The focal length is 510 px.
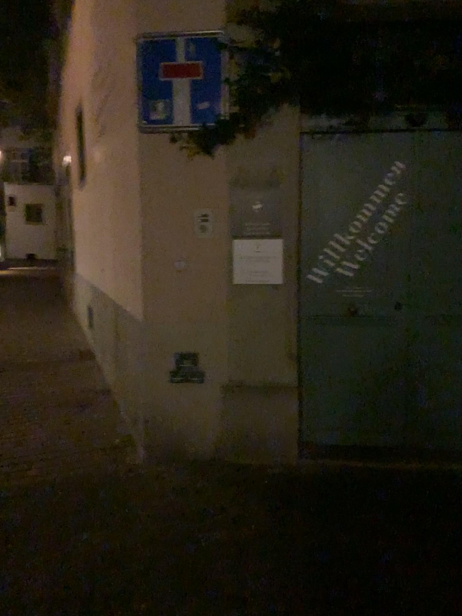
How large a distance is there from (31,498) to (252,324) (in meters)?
1.63

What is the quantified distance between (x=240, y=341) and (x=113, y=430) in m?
1.32

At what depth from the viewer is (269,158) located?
3053mm

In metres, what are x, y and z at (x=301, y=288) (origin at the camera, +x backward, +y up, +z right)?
(-3.15, 0.08, 0.44)

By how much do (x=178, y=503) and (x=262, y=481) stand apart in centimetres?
51

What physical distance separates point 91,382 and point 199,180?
2.59 meters

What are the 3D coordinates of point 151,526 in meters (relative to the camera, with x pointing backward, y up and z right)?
(-2.55, -1.13, -0.39)

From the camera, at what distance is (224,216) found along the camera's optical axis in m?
3.12

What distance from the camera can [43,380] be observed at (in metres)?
4.96

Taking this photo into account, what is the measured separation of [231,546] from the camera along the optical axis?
2369 millimetres

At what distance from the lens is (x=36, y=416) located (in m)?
4.15

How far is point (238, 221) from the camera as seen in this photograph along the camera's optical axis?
311 centimetres

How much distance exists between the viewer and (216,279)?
10.5 ft

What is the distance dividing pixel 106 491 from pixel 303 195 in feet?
6.83

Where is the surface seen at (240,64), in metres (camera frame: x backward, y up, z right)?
(-2.87, 1.33, 0.06)

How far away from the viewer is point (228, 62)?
2.96 metres

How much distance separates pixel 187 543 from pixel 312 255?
1.74 metres

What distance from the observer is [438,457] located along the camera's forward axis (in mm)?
3209
